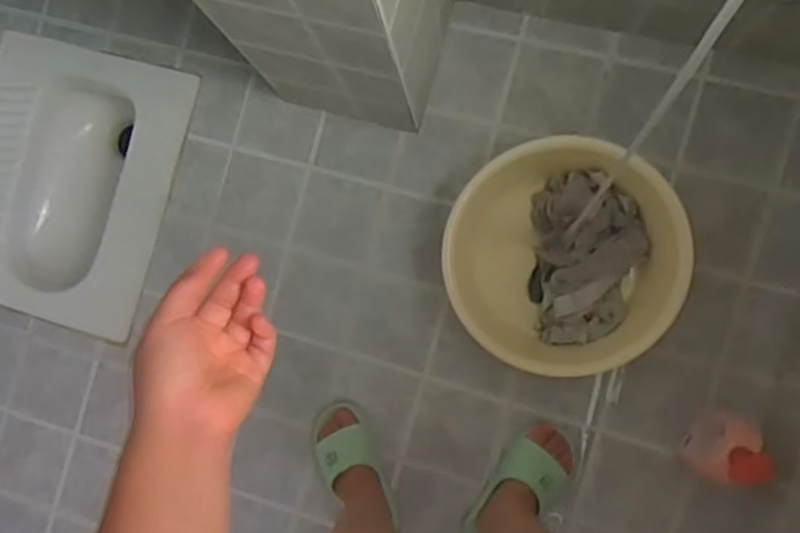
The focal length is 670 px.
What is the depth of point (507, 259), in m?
0.995
